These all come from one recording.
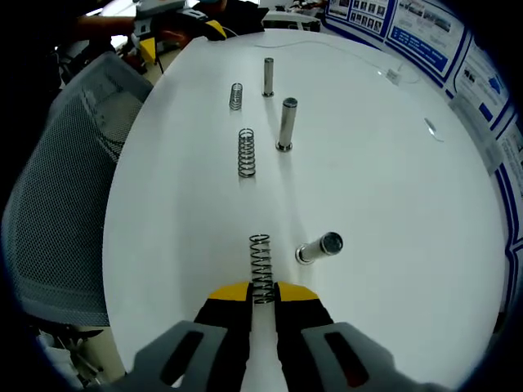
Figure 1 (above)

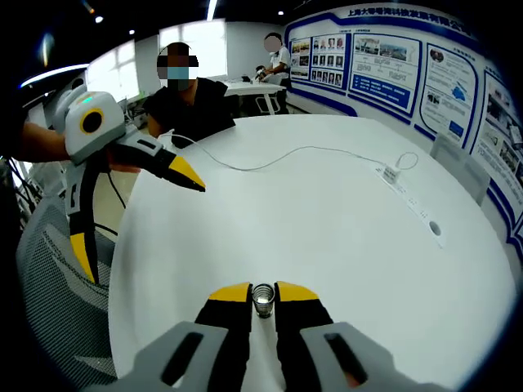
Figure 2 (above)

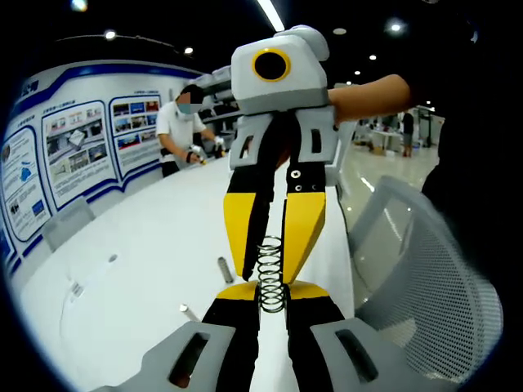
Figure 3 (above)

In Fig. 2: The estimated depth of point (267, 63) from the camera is one hundred thirty-two inches.
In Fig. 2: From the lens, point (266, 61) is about one hundred twenty-nine inches away.
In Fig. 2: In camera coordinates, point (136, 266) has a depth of seven inches.
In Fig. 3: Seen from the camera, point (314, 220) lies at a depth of three inches.
